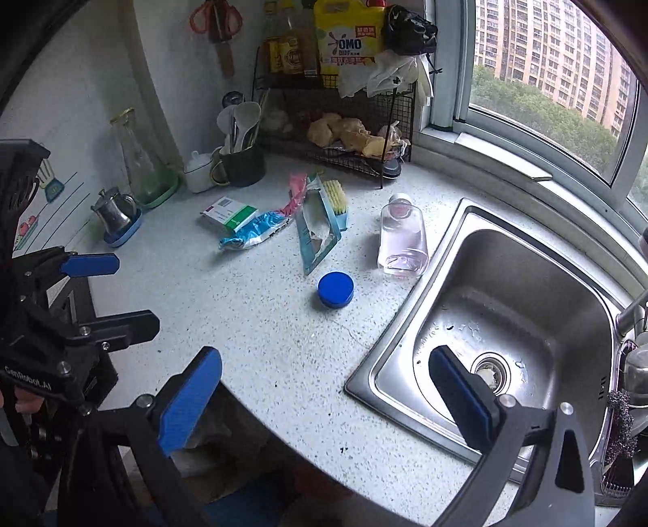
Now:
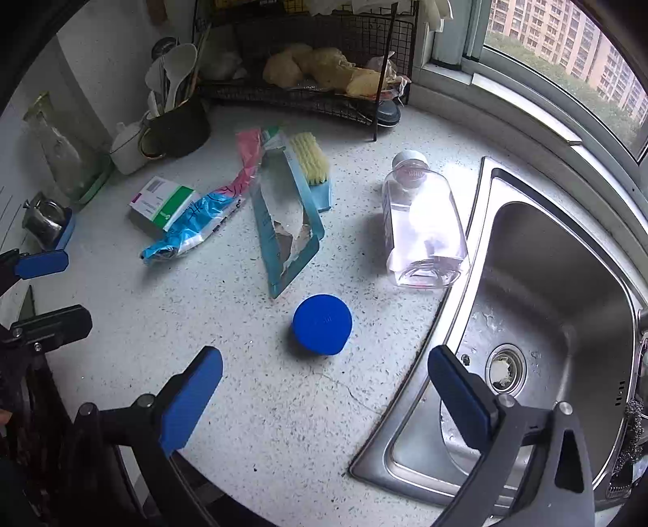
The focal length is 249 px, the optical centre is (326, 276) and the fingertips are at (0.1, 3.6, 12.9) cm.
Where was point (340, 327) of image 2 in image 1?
[345, 288]
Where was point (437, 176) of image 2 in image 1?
[416, 209]
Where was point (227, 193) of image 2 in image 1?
[280, 213]
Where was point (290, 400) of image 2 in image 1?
[310, 336]
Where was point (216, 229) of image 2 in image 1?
[272, 235]
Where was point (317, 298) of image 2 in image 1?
[333, 274]
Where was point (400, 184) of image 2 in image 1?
[390, 215]
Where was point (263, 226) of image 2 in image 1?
[303, 236]
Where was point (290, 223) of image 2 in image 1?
[321, 234]
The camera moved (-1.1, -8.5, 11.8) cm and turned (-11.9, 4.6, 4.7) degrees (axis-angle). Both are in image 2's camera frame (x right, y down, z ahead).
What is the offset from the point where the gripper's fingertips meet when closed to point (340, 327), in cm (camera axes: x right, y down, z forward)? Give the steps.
Match in image 1: (345, 288)
Lens distortion: small
Without the rotation = (345, 288) rotated by (11.9, -4.6, -4.7) degrees = (324, 235)
Shift in y = 235 - 327 = -92 px
Pixels from centre = 235 - 276 = -41 px
Depth = (focal length × move down - pixels from centre × move ahead) / shift = (249 × (-8.5) - (-41) × 11.8) / (-92) = (-2116.5 - (-483.8)) / (-92) = -1632.7 / (-92) = 17.7 cm
Right of the camera = (x - centre x) × depth / focal length = (340 - 326) × 17.7 / 249 = 1.0 cm
Down from the camera = (y - centre y) × depth / focal length = (327 - 276) × 17.7 / 249 = 3.6 cm
From the fingertips = (right, down, depth) - fingertips = (1.0, 3.6, 17.7) - (0.1, 3.6, 12.9) = (0.9, 0.0, 4.8) cm
Would closing now pinch that exact spot? no
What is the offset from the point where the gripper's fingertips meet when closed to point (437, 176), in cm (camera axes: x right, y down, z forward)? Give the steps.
Match in image 1: (416, 209)
Lens distortion: too large to triangulate
Estimated depth ≈ 19.6 cm
Right of the camera ≈ 10.1 cm
Down from the camera ≈ -9.1 cm
From the fingertips = (right, down, depth) - fingertips = (10.1, -9.1, 19.6) - (0.1, 3.6, 12.9) = (10.0, -12.7, 6.7) cm
Would closing now pinch that exact spot? no
